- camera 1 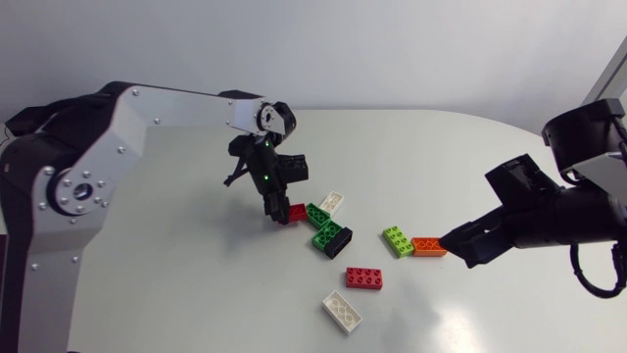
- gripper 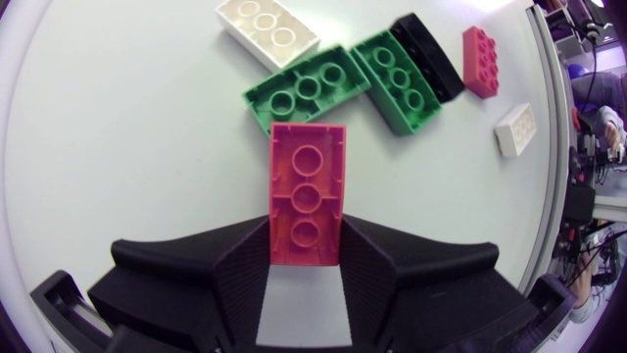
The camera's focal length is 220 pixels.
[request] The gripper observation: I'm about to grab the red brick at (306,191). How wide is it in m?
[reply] 0.032
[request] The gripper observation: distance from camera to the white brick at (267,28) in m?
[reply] 0.114
